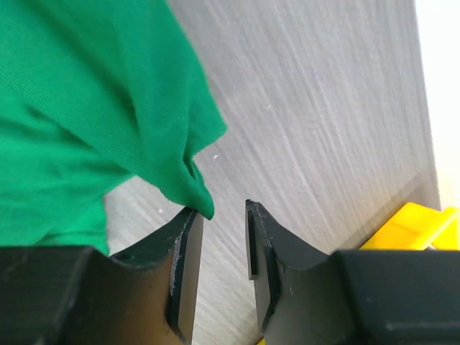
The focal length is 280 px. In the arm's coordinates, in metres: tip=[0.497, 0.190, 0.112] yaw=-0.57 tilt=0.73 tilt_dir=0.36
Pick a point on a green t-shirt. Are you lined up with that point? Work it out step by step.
Green t-shirt: at (72, 126)
Where the gripper would land if lowered straight down: (174, 164)
Gap right in the image ≈ -0.066 m
Gap up in the image ≈ 0.040 m
Image right, in the arm's axes = (cos(yaw), sin(yaw)) = (cos(-0.57), sin(-0.57)) = (0.842, -0.540)
Image up, in the arm's axes = (-sin(yaw), cos(yaw)) = (0.540, 0.842)
Move = gap right × image right + gap up × image up = -0.066 × (0.842, -0.540) + 0.040 × (0.540, 0.842) = (-0.034, 0.069) m
Goal = tip + move = (0.497, 0.190) + (-0.034, 0.069) = (0.463, 0.259) m
Distance to move = √((-0.034)² + 0.069²) = 0.077 m
Lined up (within 0.02 m)? 0.077 ≥ 0.02, so no
